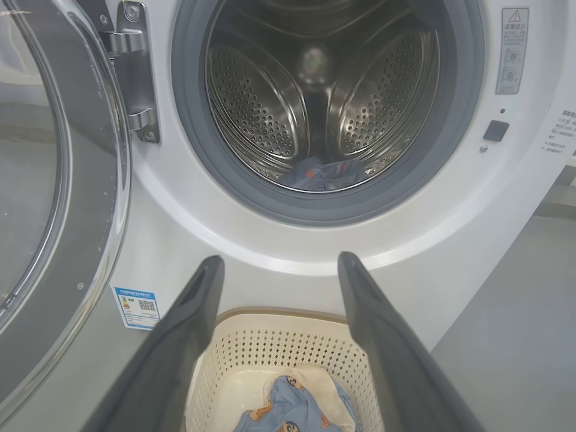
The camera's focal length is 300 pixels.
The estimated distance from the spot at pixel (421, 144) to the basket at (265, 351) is 42 cm.
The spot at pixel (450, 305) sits 48 cm from the camera.
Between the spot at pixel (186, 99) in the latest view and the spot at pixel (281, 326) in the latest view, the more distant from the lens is the spot at pixel (281, 326) in the latest view.
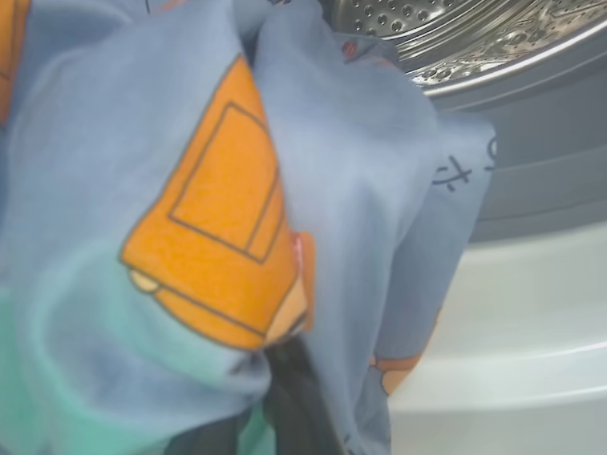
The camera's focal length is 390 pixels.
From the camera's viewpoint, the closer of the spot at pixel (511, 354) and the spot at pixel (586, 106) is the spot at pixel (586, 106).
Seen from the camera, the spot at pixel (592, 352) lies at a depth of 15 cm.
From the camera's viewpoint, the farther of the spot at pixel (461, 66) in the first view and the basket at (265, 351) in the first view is the basket at (265, 351) in the first view.
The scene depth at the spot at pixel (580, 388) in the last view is 15 cm.
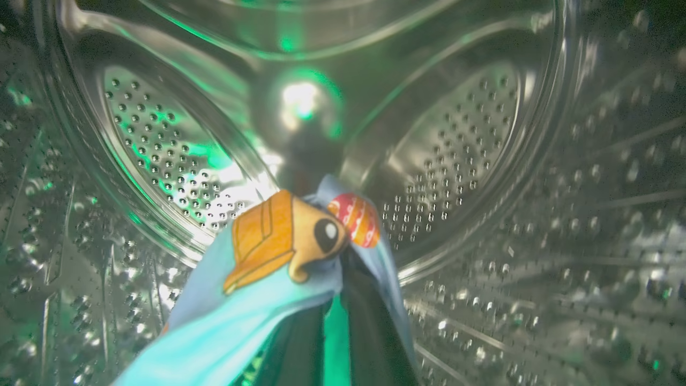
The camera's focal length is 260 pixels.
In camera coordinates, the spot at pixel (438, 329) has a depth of 25 cm.
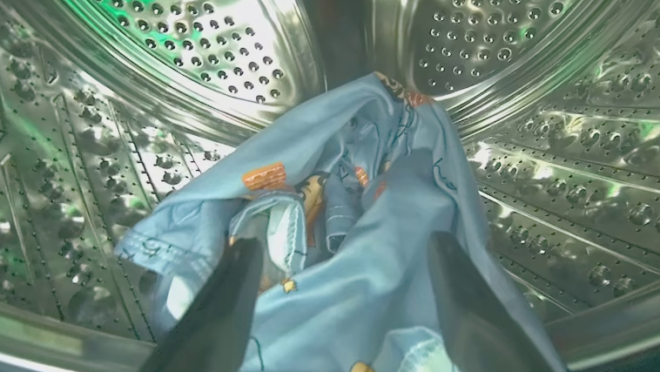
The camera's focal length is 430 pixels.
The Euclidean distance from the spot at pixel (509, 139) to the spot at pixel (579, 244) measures 10 cm.
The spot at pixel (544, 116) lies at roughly 30 cm from the camera.
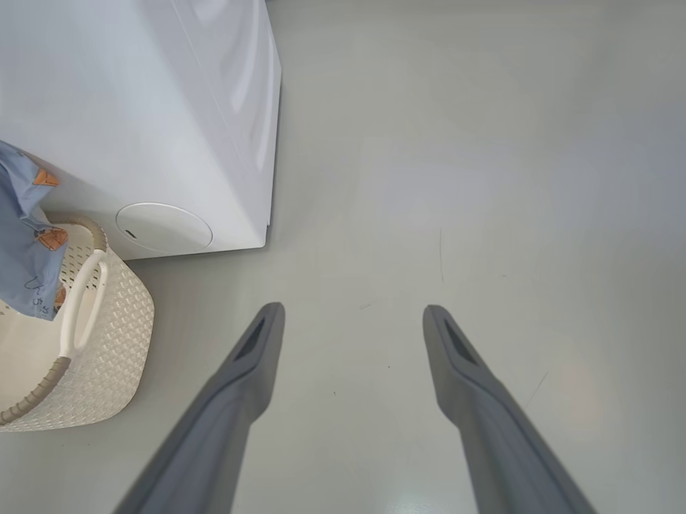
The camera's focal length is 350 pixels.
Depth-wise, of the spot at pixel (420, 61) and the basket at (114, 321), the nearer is the basket at (114, 321).
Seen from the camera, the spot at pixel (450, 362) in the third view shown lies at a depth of 23 cm.
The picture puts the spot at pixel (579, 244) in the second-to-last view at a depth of 24 cm.
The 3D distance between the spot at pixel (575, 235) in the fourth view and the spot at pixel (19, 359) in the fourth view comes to 28 cm.
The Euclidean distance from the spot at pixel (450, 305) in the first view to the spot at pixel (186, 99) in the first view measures 49 cm.
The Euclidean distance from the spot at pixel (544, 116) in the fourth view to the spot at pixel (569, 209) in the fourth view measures 8 cm.
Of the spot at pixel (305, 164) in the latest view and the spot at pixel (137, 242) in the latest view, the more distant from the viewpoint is the spot at pixel (305, 164) in the latest view.
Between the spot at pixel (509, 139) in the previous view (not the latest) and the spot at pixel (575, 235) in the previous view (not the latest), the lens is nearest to the spot at pixel (575, 235) in the previous view (not the latest).
